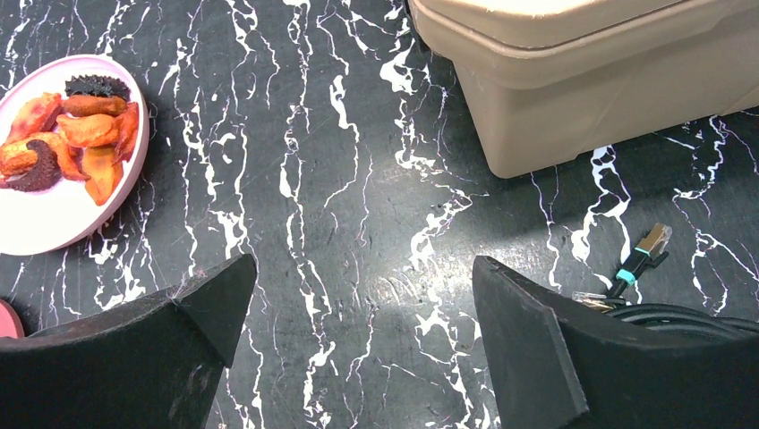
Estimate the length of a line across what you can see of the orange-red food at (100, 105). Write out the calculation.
True span ~ 5.9 cm
Opposite edges: (63, 105), (125, 105)
Span in the image = 125 - 63 = 62 px
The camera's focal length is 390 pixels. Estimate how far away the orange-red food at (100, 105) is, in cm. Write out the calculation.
Distance from the camera = focal length * true span / span in the image = 390 * 5.9 / 62 = 37.1 cm
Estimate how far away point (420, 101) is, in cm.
31.2
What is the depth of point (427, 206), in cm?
28.8
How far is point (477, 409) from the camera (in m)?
0.246
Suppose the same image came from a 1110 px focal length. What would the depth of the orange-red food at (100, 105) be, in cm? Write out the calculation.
Distance from the camera = focal length * true span / span in the image = 1110 * 5.9 / 62 = 105.6 cm
